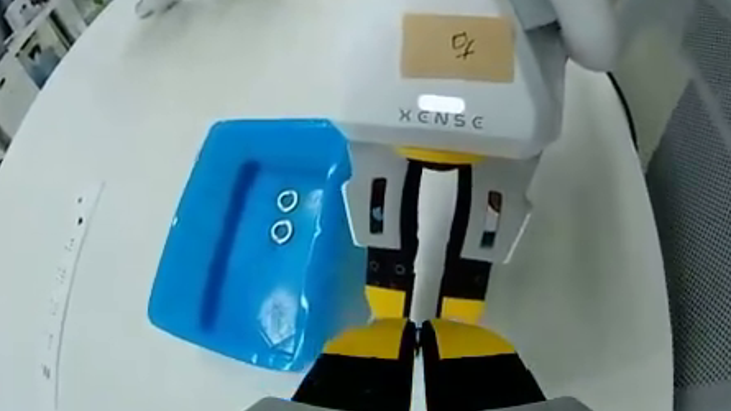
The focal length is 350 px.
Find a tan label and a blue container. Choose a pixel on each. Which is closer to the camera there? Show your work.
Tan label: pixel (444, 46), depth ≈ 7.5 cm
Blue container: pixel (257, 300), depth ≈ 21.8 cm
Depths: 7.5 < 21.8
Closer: tan label
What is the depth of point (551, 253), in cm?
22.8
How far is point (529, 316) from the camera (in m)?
0.205
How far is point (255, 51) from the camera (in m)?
0.381
